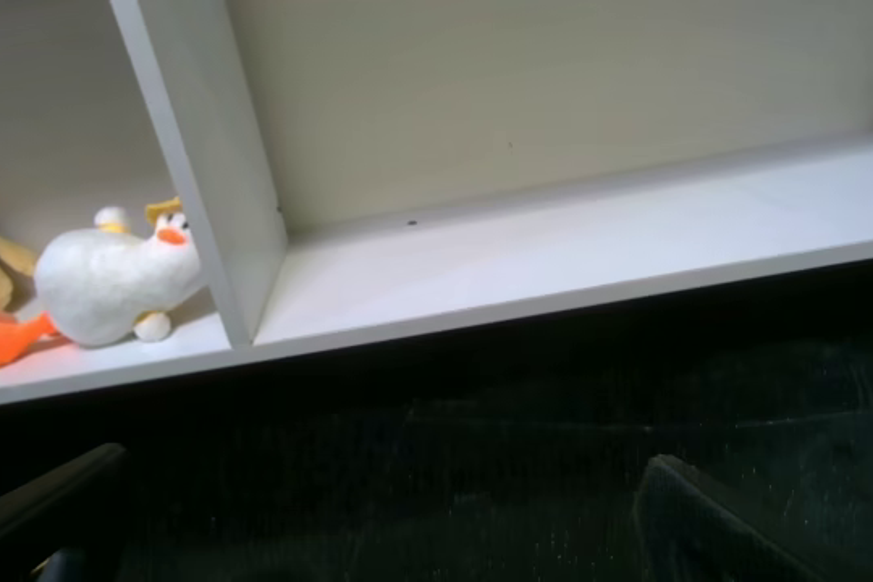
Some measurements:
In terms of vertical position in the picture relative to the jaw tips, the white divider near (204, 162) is further up.
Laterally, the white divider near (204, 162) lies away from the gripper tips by 105 millimetres left.
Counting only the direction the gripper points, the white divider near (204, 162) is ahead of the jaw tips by 218 millimetres.
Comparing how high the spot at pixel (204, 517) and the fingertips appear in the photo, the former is lower.
